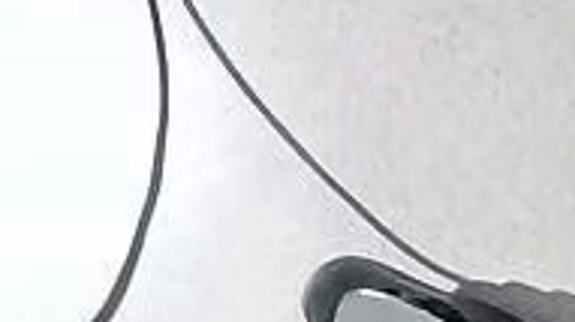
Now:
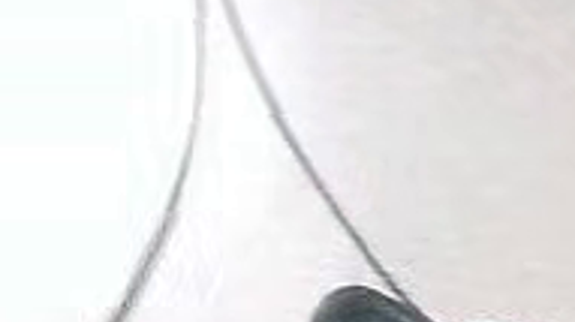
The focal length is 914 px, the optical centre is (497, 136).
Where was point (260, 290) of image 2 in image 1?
[256, 273]
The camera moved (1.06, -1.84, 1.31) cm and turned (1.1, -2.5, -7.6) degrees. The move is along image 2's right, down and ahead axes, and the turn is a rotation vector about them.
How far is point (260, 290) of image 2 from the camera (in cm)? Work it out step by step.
In image 1: (256, 273)
Lens distortion: small
Without the rotation = (256, 273) rotated by (-1.1, 2.5, 7.6) degrees = (281, 259)
Parallax in y = 259 - 290 = -31 px
Pixels from centre = 259 - 136 = 123 px
Depth = (focal length · move down - pixels from centre · move ahead) / parallax = (914 · (-1.84) - 123 · 1.31) / (-31) = (-1681.76 - 161.13) / (-31) = -1842.89 / (-31) = 59.4 cm
